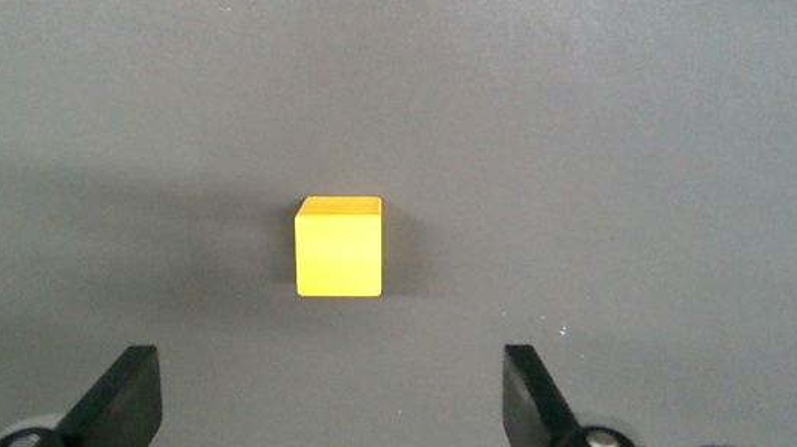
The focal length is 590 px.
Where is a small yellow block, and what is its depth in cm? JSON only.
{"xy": [339, 228], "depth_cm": 33.8}
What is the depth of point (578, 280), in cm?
39.2
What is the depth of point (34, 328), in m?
0.41
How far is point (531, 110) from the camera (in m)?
0.38
